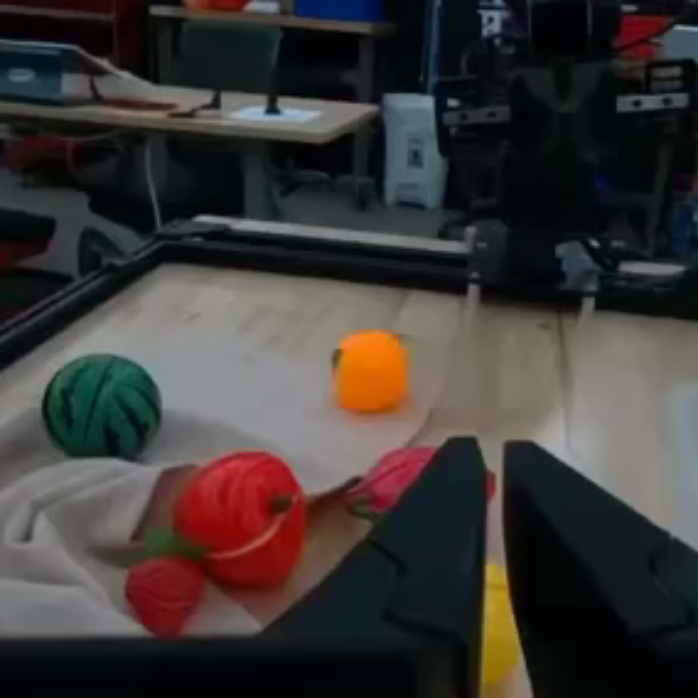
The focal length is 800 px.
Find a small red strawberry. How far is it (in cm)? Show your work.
Position in the image: (163, 586)
Edge pixels: (131, 570), (193, 610)
Span in pixels = sqrt((193 - 131)^2 + (610 - 570)^2) = 74 px
Actual span ≈ 3.1 cm
Depth = focal length * actual span / span in pixels = 800 * 3.1 / 74 = 33.5 cm
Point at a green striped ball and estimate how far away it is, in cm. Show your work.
Position in the image: (104, 396)
Edge pixels: (43, 406), (160, 406)
Span in pixels = 160 - 43 = 117 px
Actual span ≈ 6.2 cm
Depth = focal length * actual span / span in pixels = 800 * 6.2 / 117 = 42.4 cm
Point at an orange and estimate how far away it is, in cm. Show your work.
Position in the image: (372, 355)
Edge pixels: (369, 333), (369, 411)
Span in pixels = 411 - 333 = 78 px
Actual span ≈ 5.1 cm
Depth = focal length * actual span / span in pixels = 800 * 5.1 / 78 = 52.3 cm
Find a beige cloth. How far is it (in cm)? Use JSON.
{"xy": [6, 564], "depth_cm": 32.8}
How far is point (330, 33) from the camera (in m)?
4.809
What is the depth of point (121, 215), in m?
2.701
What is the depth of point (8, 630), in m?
0.300
